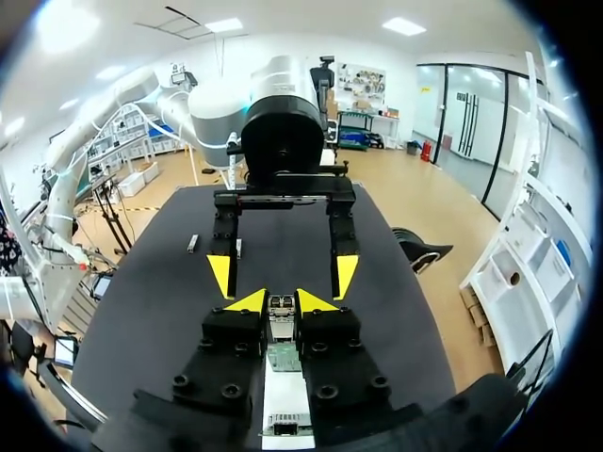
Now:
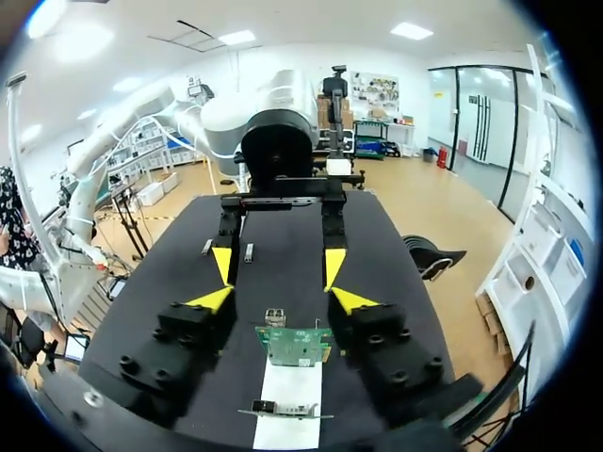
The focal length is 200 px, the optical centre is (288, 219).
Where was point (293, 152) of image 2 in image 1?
[301, 145]
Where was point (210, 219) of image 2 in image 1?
[197, 215]
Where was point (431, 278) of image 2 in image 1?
[418, 270]
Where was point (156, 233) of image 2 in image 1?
[138, 225]
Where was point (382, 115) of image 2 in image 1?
[367, 107]
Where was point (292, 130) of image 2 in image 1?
[303, 120]
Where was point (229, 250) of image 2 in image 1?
[227, 257]
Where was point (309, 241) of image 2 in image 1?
[299, 234]
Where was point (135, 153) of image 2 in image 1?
[116, 143]
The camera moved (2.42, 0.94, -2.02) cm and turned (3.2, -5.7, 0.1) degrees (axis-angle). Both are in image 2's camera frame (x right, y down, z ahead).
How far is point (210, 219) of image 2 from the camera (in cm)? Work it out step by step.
Match in image 1: (197, 215)
Lens distortion: too large to triangulate
Depth ≈ 57.8 cm
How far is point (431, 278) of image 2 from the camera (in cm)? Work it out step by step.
Match in image 1: (418, 270)
Lens distortion: too large to triangulate
Depth ≈ 76.1 cm
